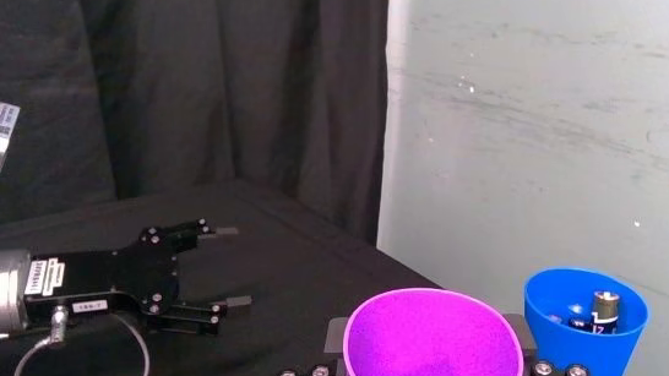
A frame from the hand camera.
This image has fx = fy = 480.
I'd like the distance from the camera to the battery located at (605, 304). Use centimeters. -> Roughly 26.8 centimeters.
